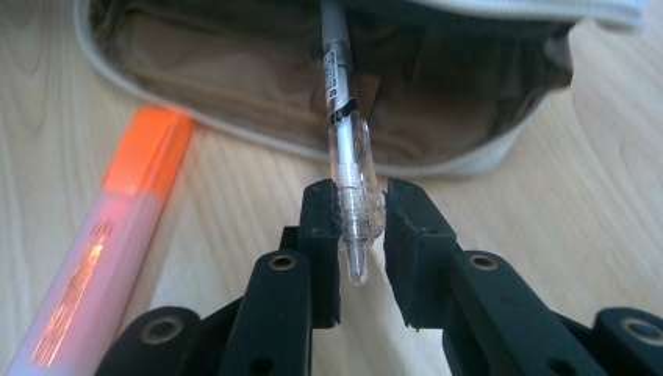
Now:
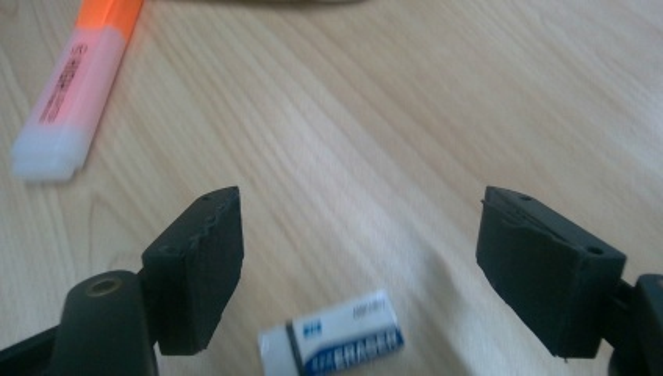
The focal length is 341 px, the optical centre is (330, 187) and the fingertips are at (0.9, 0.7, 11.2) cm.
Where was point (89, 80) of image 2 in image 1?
[106, 286]
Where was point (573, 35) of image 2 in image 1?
out of view
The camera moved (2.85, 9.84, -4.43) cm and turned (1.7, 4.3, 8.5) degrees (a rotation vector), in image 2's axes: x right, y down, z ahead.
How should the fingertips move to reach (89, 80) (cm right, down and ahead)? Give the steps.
Same point in image 1: (106, 286)
Lens distortion: small
With the camera's turn undone = (106, 286) rotated by (-1.7, -4.3, -8.5) degrees = (84, 339)
Parallax in y = 339 − 80 = 259 px
Pixels from centre = 339 − 187 = 152 px
Depth = (focal length × move down − pixels from centre × move ahead) / parallax = (341 × 9.84 − 152 × (-4.43)) / 259 = (3355.44 − (-673.36)) / 259 = 4028.8 / 259 = 15.6 cm
Right of the camera ≈ -11.2 cm
Down from the camera ≈ -4.9 cm
From the fingertips = (right, down, depth) − fingertips = (-11.2, -4.9, 15.6) − (0.9, 0.7, 11.2) = (-12.1, -5.6, 4.4) cm
Would the fingertips close on that exact spot? no
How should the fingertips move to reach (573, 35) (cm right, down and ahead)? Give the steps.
Same point in image 1: out of view, so can't triangulate
Estimated depth ≈ 17.5 cm
Right of the camera ≈ 12.6 cm
Down from the camera ≈ -7.9 cm
From the fingertips = (right, down, depth) − fingertips = (12.6, -7.9, 17.5) − (0.9, 0.7, 11.2) = (11.7, -8.6, 6.3) cm
Would the fingertips close on that exact spot? no
